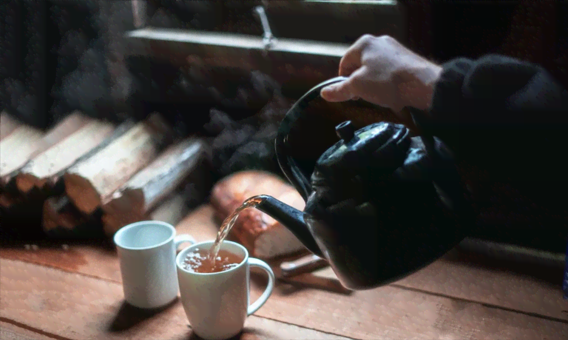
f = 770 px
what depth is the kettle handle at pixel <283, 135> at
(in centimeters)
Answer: 88.0 centimeters.
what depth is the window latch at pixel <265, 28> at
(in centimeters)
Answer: 142.7 centimeters.
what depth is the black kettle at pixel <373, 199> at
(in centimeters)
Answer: 79.9 centimeters.
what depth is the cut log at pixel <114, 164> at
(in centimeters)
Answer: 137.6 centimeters.
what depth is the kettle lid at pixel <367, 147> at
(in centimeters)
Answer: 80.8 centimeters.
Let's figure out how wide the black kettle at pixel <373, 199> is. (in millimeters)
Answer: 211 millimeters.
